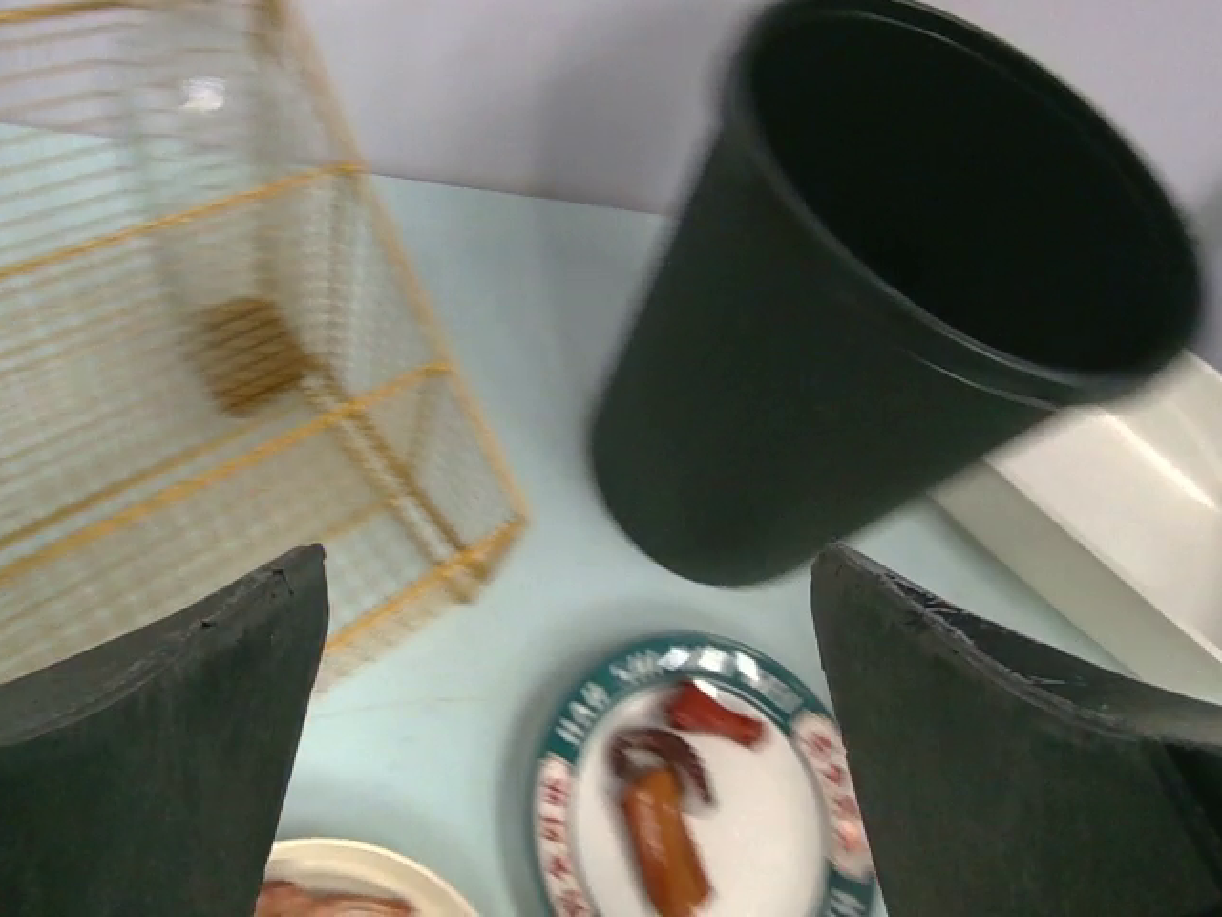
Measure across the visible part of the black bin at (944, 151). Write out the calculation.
Physical size ≈ 28.3 cm
Edge pixels: (609, 378), (1102, 119)
Size in the image = √((1102 − 609)² + (378 − 119)²) = 557 px
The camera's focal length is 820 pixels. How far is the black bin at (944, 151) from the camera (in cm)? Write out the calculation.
Depth = focal length × physical size / size in the image = 820 × 28.3 / 557 = 41.7 cm
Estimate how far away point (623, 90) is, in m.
0.59
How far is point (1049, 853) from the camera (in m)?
0.07
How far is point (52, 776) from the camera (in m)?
0.07
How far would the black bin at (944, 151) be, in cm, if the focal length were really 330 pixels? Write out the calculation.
Depth = focal length × physical size / size in the image = 330 × 28.3 / 557 = 16.8 cm
